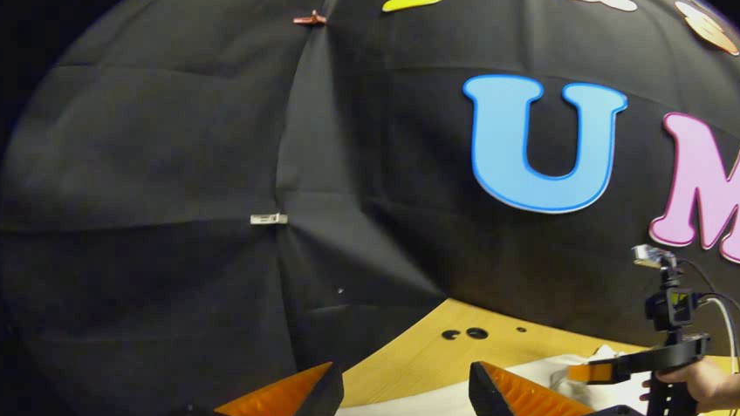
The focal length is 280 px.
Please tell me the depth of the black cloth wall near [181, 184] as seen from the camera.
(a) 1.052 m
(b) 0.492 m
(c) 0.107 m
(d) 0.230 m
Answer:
b
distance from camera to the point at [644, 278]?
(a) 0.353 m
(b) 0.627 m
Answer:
a
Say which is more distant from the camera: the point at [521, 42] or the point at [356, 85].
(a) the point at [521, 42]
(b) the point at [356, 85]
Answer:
b
